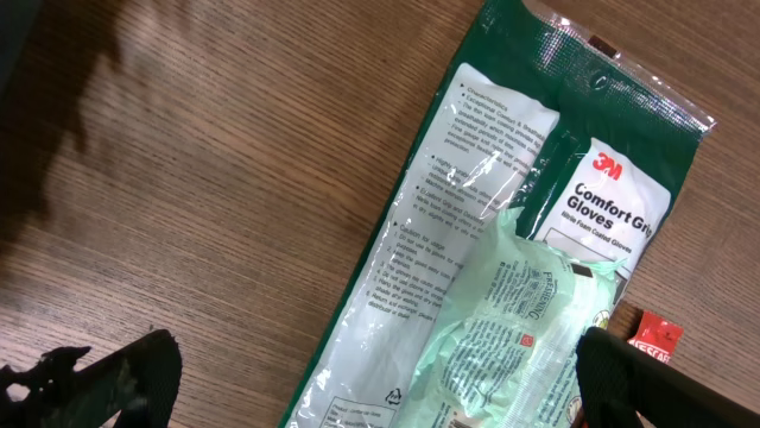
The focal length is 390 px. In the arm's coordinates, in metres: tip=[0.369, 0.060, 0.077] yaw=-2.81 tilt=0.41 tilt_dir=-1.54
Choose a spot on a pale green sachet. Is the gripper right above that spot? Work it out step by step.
Pale green sachet: pixel (526, 297)
Going straight down, the gripper lands at: (355, 274)
Gap right in the image ≈ 0.064 m
Gap up in the image ≈ -0.001 m
Image right, in the arm's axes = (cos(yaw), sin(yaw)) = (cos(-2.81), sin(-2.81)) = (-0.946, -0.326)
Image up, in the arm's axes = (-sin(yaw), cos(yaw)) = (0.326, -0.946)
Move = gap right × image right + gap up × image up = 0.064 × (-0.946, -0.326) + (-0.001) × (0.326, -0.946) = (-0.061, -0.020) m
New position = tip + move = (0.369, 0.060) + (-0.061, -0.020) = (0.308, 0.040) m
Distance to move = √((-0.061)² + (-0.020)²) = 0.064 m
Lined up (within 0.02 m)? 0.064 ≥ 0.02, so no
